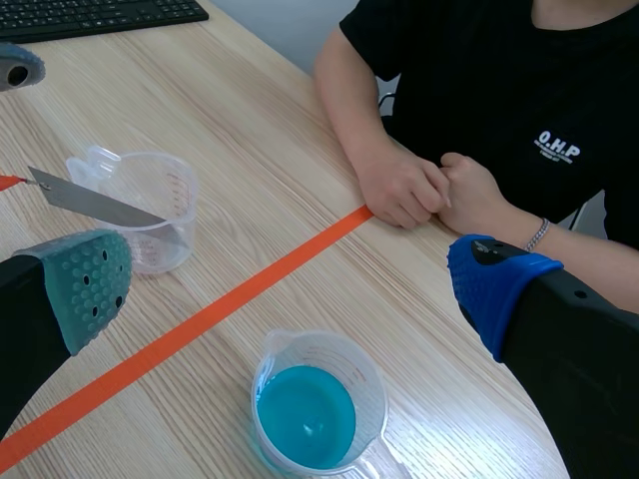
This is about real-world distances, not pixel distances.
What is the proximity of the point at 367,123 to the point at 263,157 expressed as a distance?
148 mm

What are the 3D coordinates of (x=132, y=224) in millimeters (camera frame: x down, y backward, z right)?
(-11, -331, -164)

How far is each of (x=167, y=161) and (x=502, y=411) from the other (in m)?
0.40

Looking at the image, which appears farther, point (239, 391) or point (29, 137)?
point (29, 137)

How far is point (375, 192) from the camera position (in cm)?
48.1

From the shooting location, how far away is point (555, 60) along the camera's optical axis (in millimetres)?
458

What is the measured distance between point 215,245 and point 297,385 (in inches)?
6.84

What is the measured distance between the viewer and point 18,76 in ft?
0.64

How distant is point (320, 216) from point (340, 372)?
0.21 meters

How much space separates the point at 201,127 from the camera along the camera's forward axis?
52.4cm

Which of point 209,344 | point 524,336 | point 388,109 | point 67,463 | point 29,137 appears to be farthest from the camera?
point 388,109

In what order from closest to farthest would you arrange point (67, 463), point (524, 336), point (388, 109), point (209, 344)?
point (524, 336)
point (67, 463)
point (209, 344)
point (388, 109)

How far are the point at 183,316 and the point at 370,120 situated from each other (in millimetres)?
349

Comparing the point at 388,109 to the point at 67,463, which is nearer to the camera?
the point at 67,463

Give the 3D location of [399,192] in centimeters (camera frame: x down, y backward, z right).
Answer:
(-5.3, -45.8, 8.7)

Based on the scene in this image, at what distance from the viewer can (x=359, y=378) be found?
0.30 m

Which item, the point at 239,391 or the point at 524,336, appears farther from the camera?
the point at 239,391

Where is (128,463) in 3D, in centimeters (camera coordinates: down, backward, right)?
(16.5, -28.1, -14.4)

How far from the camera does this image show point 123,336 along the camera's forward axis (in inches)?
13.18

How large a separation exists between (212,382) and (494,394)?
27.0 cm

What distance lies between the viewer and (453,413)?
36.1cm

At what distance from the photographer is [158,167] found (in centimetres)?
36.3

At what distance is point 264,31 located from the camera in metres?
0.84
